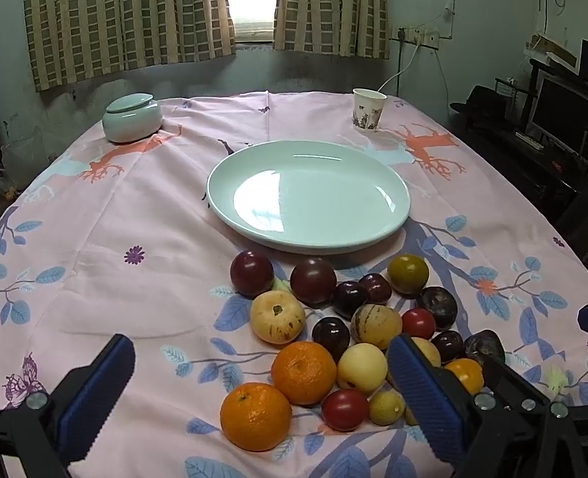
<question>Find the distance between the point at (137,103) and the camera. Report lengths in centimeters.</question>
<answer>54.6</answer>
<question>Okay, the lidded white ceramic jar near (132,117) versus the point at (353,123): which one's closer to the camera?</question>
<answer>lidded white ceramic jar near (132,117)</answer>
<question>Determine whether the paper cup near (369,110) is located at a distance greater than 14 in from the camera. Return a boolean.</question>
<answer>True</answer>
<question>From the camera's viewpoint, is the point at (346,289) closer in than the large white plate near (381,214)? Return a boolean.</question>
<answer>True</answer>
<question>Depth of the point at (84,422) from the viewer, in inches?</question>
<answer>2.3</answer>
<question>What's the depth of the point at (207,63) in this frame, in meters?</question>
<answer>1.111</answer>
